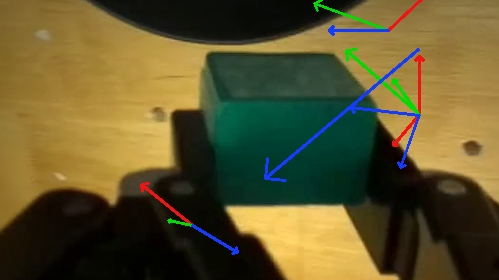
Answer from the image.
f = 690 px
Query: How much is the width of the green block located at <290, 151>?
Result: 35 mm
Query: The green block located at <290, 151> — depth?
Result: 142 mm
